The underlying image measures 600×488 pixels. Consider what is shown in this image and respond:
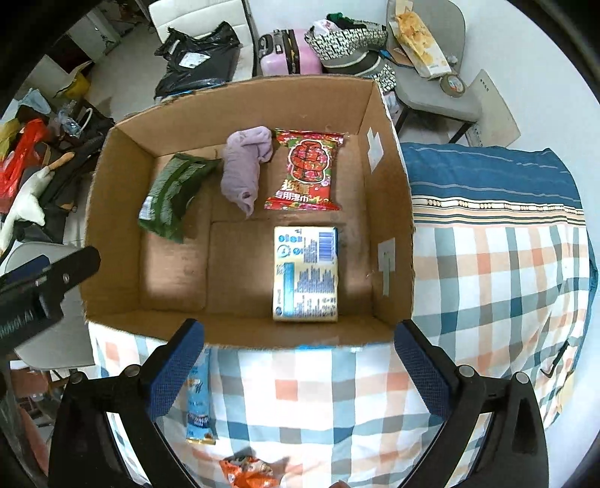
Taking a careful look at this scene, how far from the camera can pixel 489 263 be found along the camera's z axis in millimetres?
239

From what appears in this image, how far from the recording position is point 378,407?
23.0 centimetres

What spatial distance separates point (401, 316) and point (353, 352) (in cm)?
10.1

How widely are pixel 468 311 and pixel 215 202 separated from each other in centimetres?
36.0

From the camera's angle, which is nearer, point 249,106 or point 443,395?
point 443,395

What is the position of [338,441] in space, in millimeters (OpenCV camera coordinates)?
(54, 244, 226)

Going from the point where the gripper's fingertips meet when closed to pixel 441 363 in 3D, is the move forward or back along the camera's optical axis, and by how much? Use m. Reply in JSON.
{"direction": "back", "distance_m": 0.064}

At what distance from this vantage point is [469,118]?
1.974 ft

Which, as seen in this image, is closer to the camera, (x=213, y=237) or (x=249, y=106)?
(x=249, y=106)

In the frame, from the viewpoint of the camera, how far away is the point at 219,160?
0.891 ft

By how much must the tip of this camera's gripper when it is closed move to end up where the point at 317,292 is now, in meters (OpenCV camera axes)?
(0.017, -0.002, 0.079)

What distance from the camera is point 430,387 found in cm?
6.4

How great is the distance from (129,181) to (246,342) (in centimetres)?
26.9

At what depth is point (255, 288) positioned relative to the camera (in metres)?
0.261

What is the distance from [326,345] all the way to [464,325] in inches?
8.55

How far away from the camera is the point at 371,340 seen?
0.495 ft

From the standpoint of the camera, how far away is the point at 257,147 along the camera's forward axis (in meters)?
0.255

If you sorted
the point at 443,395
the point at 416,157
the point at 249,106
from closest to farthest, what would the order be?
the point at 443,395 < the point at 249,106 < the point at 416,157

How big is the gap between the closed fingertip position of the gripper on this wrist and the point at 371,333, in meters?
0.077

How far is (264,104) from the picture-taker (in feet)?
0.717

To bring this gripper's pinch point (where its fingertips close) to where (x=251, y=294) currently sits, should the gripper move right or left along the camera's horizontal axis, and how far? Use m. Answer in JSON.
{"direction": "left", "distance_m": 0.054}

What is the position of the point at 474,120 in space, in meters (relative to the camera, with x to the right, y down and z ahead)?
(0.715, -0.539, 0.607)

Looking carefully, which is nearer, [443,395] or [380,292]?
[443,395]

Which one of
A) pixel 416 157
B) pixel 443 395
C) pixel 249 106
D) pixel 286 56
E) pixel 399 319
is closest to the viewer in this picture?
pixel 443 395

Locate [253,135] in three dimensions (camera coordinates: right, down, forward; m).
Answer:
(-0.052, -0.139, 0.243)

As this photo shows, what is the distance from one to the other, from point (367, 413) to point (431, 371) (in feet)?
0.756

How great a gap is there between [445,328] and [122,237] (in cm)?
43.2
